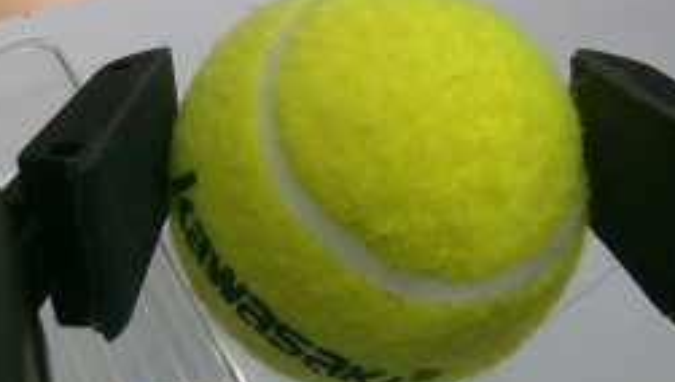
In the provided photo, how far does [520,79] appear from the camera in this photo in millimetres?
86

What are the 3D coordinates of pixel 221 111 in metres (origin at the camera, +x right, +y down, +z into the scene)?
(-0.017, -0.012, 0.086)

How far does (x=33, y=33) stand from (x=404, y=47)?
0.31m

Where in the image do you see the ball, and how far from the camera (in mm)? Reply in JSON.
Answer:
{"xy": [396, 151], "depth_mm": 77}

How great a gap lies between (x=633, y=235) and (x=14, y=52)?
328 mm

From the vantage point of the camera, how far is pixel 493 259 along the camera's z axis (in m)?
0.08

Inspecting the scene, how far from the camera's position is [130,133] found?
8.5cm

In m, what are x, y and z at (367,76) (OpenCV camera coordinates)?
(0.004, -0.016, 0.079)

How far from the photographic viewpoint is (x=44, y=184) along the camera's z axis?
74 millimetres

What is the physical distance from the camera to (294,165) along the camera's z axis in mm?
80

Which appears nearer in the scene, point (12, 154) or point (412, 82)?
point (412, 82)

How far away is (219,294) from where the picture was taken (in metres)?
0.09

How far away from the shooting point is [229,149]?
0.276 feet

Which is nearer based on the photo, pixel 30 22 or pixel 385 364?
pixel 385 364

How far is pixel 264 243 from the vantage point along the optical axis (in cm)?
8.2

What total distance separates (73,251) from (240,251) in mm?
22

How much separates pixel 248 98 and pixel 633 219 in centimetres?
6.2

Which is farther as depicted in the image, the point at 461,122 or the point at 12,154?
the point at 12,154
